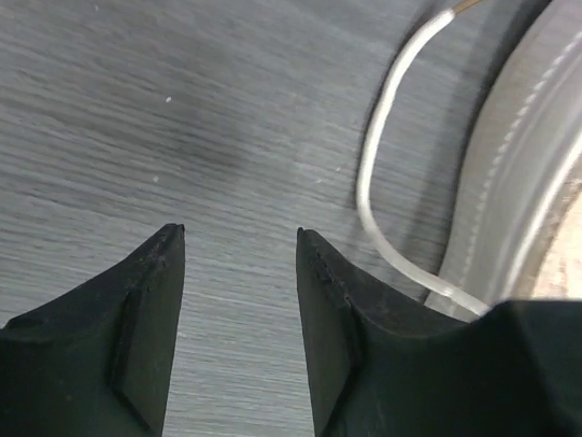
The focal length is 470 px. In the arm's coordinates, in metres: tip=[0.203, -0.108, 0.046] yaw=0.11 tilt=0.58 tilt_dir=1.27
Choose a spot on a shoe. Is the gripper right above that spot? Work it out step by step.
Shoe: at (577, 221)
Spot straight below the gripper: (217, 198)
Offset right in the picture ≈ 0.116 m
Offset up in the picture ≈ 0.001 m
Picture right, in the arm's axes = (cos(yaw), sin(yaw)) = (cos(0.11), sin(0.11)) = (0.994, 0.110)
Picture up, in the arm's axes = (-sin(yaw), cos(yaw)) = (-0.110, 0.994)
Move = offset right · picture right + offset up · picture up = 0.116 · (0.994, 0.110) + 0.001 · (-0.110, 0.994) = (0.115, 0.014) m
Target = tip + move = (0.203, -0.108) + (0.115, 0.014) = (0.318, -0.094) m
Distance to move = √(0.115² + 0.014²) = 0.116 m
Lined up (within 0.02 m)? 0.116 ≥ 0.02, so no
